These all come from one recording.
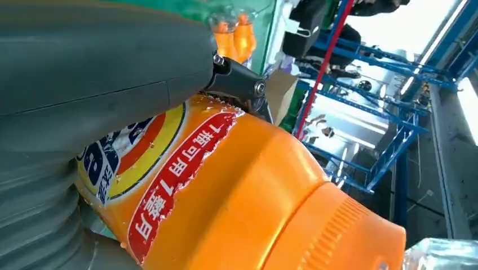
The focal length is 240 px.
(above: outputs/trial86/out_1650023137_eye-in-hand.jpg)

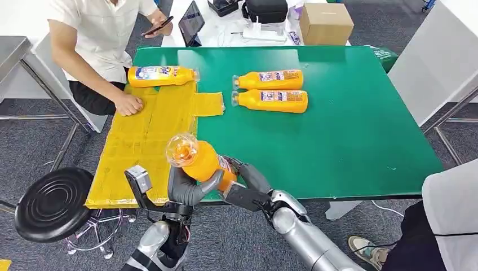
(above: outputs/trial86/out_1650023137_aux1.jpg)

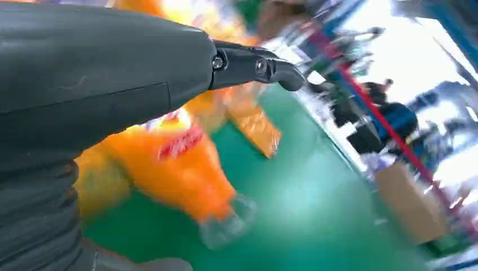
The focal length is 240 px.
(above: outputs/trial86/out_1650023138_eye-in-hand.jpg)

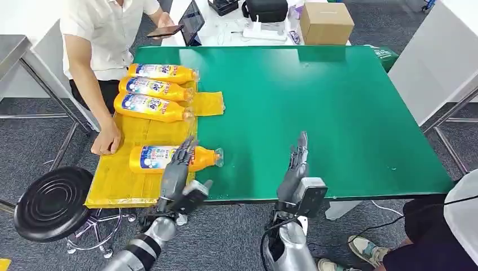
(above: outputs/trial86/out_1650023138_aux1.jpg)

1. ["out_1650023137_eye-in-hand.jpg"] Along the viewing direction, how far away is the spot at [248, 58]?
roughly 64.1 cm
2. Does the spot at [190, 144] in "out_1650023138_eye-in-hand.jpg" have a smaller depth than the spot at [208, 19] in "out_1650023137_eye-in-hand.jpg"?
yes
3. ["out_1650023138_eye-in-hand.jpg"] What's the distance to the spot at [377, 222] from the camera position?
roughly 65.6 cm
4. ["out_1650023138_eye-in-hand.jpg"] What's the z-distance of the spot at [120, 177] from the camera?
roughly 24.0 cm
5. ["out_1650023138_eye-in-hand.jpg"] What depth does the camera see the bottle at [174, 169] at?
roughly 21.5 cm
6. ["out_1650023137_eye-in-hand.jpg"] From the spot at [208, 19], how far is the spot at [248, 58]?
roughly 15.3 cm
